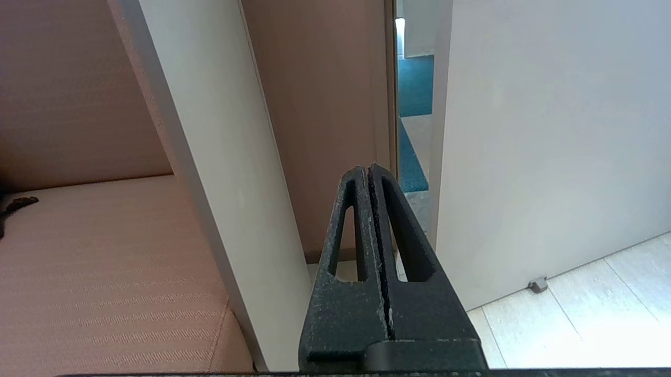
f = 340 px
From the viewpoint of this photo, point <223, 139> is 19.0 in away.
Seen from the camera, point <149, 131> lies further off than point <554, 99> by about 5.1 in.
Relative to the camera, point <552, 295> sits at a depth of 35.3 in.
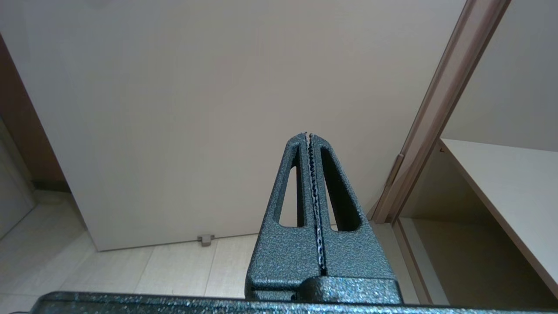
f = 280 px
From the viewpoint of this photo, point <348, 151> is 31.2 in away.
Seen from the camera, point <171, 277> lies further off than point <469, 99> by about 4.8 in.
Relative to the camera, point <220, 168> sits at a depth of 29.1 in.
